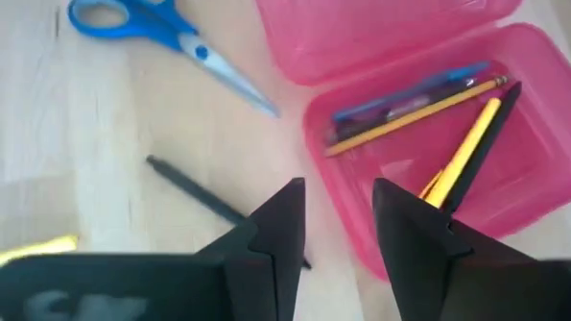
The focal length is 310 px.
Q: Which direction in the camera image, left or right, would you advise sending the gripper so it ends up farther from the black pen at (202, 198)?
A: right
Q: Pulling the tray at (527, 156) to centre it in the picture: is the leading edge its right or left side?
A: left
Q: Swinging the camera to the right, is the tray at (527, 156) lost from view earlier or later than the middle of the current shot?
A: later
Q: Splitting the image down the middle, would the left piece hold more or less of the blue-handled scissors at (144, 21) than the right piece?
A: more
